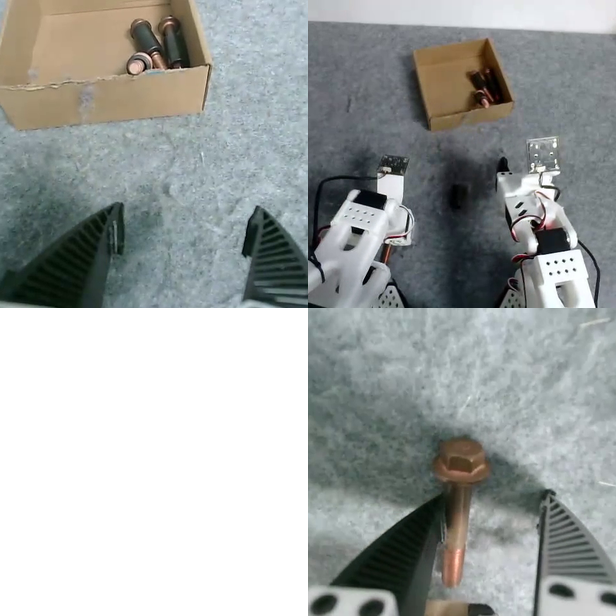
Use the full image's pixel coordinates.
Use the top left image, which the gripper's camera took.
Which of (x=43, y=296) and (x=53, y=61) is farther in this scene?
(x=53, y=61)

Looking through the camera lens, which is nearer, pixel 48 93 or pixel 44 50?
pixel 48 93

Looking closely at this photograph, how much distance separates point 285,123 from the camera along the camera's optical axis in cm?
24.6

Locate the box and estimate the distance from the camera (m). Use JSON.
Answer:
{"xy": [97, 100], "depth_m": 0.226}

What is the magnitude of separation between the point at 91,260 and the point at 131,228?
0.351ft

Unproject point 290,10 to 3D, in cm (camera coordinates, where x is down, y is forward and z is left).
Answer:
(-14.6, 32.5, -13.9)

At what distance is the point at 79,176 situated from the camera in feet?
0.74

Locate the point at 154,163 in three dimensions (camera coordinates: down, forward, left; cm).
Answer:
(0.7, 22.9, 0.0)

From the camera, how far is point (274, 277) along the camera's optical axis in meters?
0.09

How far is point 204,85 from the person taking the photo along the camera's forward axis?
0.23 metres

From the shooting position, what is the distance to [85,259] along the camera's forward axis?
0.314 ft

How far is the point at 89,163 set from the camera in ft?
0.76

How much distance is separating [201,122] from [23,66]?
0.516ft

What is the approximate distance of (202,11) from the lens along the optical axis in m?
0.33

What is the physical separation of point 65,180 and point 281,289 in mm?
169

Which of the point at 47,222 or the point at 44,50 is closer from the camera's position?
the point at 47,222

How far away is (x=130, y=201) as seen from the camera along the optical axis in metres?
0.21

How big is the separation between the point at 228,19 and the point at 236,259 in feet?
0.78
